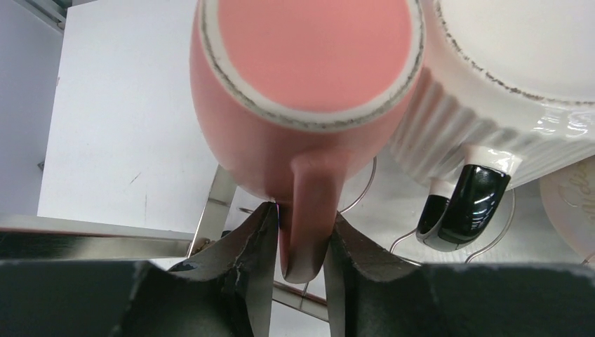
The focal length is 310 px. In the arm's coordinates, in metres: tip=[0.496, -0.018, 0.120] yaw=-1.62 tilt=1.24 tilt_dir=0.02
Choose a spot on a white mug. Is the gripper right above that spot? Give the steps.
White mug: pixel (502, 69)
Spot straight below the gripper: (298, 209)
Error right in the picture ≈ 0.067 m
Error up in the picture ≈ 0.016 m
Picture right, in the arm's axes = (cos(yaw), sin(yaw)) = (cos(-1.62), sin(-1.62)) = (-0.049, -0.999)
Picture up, in the arm's axes = (-sin(yaw), cos(yaw)) = (0.999, -0.049)
Move = error right × picture right + error up × picture up = 0.067 × (-0.049, -0.999) + 0.016 × (0.999, -0.049) = (0.013, -0.068) m
New position = tip + move = (0.496, -0.018) + (0.013, -0.068) = (0.509, -0.086) m
Distance to move = √(0.013² + (-0.068)²) = 0.069 m
Lined up (within 0.02 m)? 0.069 ≥ 0.02, so no
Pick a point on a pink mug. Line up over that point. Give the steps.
Pink mug: pixel (306, 64)
Spot straight below the gripper: (298, 209)
Error right in the picture ≈ 0.021 m
Error up in the picture ≈ 0.006 m
Picture right, in the arm's axes = (cos(yaw), sin(yaw)) = (cos(-1.62), sin(-1.62)) = (-0.049, -0.999)
Picture up, in the arm's axes = (-sin(yaw), cos(yaw)) = (0.999, -0.049)
Move = error right × picture right + error up × picture up = 0.021 × (-0.049, -0.999) + 0.006 × (0.999, -0.049) = (0.005, -0.021) m
New position = tip + move = (0.496, -0.018) + (0.005, -0.021) = (0.501, -0.039) m
Distance to move = √(0.005² + (-0.021)²) = 0.022 m
Lined up already (within 0.02 m)? 0.022 ≥ 0.02, so no
